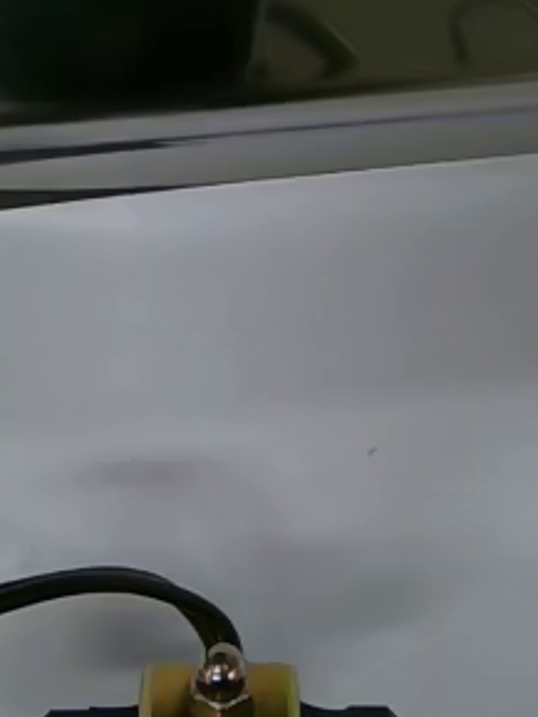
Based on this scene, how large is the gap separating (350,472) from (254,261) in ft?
0.090

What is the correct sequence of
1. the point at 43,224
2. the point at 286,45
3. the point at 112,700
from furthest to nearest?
the point at 112,700 > the point at 43,224 > the point at 286,45

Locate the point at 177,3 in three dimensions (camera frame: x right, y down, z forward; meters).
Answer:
(-0.006, -0.023, 0.062)

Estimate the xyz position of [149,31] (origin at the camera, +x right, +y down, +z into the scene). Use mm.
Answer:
(-8, -22, 63)

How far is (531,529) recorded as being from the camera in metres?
0.119

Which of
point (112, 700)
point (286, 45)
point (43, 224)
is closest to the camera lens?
point (286, 45)

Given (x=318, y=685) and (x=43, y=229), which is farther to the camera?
(x=318, y=685)

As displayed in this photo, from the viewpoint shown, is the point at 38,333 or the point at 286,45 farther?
the point at 38,333

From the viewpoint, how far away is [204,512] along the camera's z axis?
0.363 feet

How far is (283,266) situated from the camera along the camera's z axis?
10.1 centimetres

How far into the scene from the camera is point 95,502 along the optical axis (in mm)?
108

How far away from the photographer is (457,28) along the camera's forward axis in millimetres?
66

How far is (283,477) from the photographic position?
0.363ft

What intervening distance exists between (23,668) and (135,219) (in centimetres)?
5.5

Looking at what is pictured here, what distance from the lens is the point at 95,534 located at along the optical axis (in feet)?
0.359

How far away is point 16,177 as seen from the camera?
3.65 inches

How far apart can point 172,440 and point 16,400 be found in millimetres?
17

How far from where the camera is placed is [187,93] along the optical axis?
65 mm

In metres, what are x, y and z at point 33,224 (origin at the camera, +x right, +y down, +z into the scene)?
(-0.023, -0.013, 0.095)

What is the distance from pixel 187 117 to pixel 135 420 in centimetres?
4.6

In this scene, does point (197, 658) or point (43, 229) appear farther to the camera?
point (197, 658)
